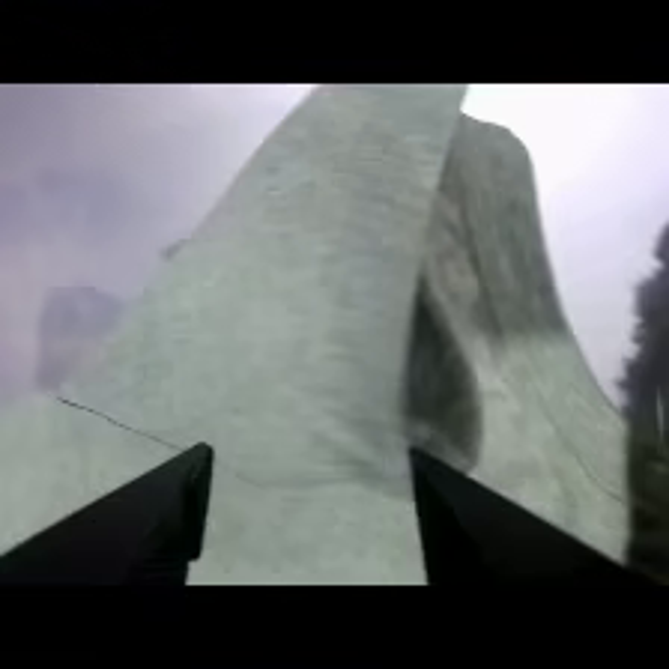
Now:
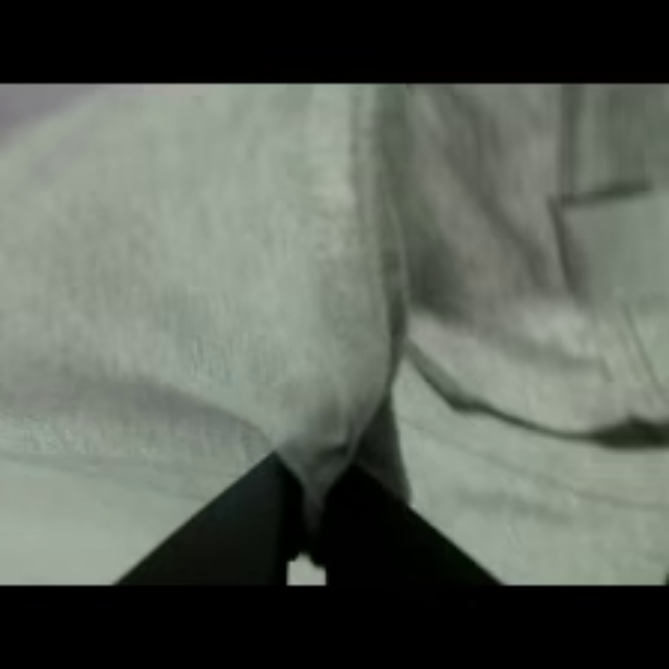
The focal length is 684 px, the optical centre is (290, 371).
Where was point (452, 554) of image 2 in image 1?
on the gripper
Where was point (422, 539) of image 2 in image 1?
on the gripper
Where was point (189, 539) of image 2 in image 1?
on the gripper
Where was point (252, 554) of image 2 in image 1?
on the gripper
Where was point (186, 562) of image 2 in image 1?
on the gripper
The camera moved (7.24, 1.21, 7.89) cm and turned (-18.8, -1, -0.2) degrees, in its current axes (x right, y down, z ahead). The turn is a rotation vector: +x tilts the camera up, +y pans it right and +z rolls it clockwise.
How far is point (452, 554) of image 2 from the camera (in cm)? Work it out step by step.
Same point in image 1: it moves with the camera, so can't triangulate
Depth ≈ 10.8 cm
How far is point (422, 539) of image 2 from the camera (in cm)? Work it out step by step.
Same point in image 1: it moves with the camera, so can't triangulate
Depth ≈ 11.4 cm
